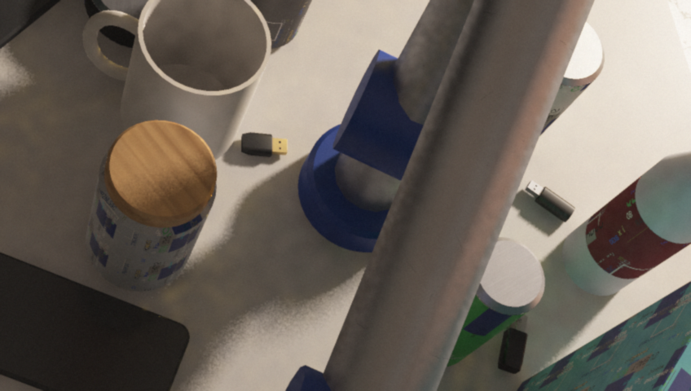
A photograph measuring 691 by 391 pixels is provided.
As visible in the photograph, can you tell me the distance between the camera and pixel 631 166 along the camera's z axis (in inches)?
37.06

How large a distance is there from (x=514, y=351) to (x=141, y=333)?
0.902 ft

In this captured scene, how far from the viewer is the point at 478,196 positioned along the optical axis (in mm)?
537

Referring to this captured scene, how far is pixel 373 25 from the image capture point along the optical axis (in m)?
0.92

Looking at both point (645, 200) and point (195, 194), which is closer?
point (195, 194)

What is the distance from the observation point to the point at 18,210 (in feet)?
2.54

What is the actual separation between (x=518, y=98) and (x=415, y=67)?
0.17 m

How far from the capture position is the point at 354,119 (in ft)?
2.34

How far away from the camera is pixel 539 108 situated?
545 mm

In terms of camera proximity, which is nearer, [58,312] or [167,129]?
[167,129]

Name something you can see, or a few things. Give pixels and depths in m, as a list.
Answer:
- USB stick (262, 145): 0.838 m
- plug (551, 201): 0.889 m

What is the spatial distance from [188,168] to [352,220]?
6.49 inches

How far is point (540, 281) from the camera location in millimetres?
713

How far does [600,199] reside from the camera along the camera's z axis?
3.012 ft

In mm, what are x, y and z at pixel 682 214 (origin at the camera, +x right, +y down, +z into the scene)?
(229, 13, 752)

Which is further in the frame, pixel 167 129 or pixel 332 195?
pixel 332 195

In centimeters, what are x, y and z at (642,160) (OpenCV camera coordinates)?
(25.4, -3.0, 94.7)

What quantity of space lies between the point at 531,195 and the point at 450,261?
37.8 centimetres
